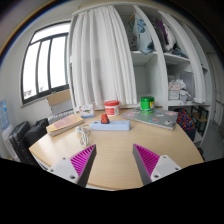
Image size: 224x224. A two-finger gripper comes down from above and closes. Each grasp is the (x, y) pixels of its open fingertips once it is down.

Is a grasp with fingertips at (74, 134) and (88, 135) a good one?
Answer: Yes

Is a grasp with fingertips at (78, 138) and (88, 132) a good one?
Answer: No

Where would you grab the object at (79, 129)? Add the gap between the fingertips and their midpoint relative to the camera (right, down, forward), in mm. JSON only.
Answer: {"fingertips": [[75, 133], [89, 135]], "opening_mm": 88, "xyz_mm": [-139, 103, 373]}

